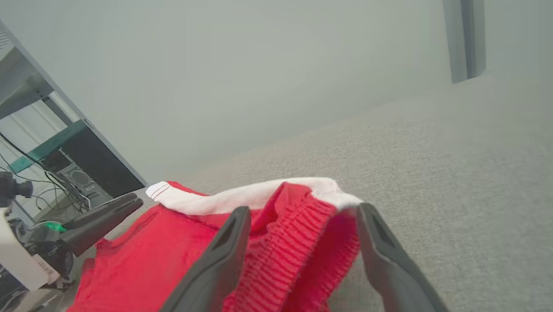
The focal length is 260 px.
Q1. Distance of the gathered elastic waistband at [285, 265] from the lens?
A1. 10.5 centimeters

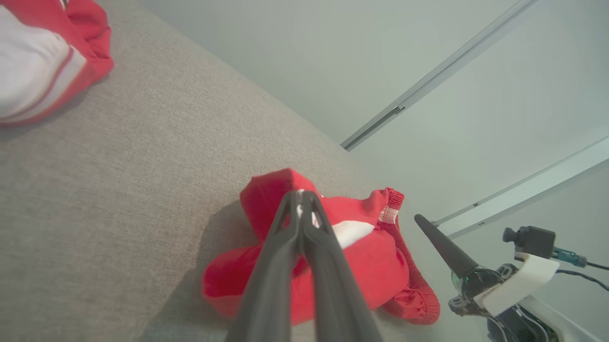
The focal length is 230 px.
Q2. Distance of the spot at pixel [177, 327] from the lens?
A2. 12.2 centimeters

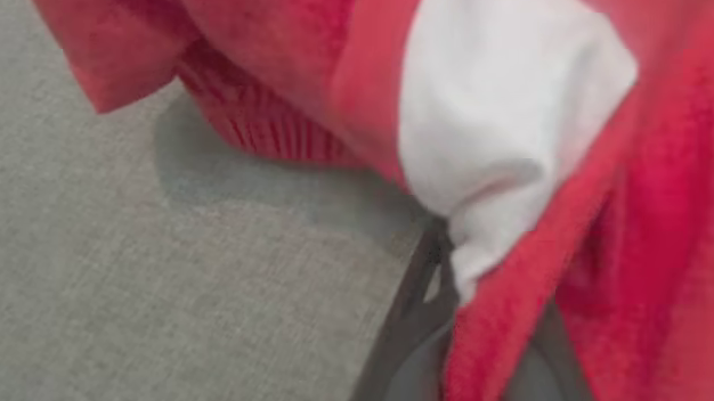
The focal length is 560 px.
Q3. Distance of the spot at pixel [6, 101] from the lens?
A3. 21.8 centimeters

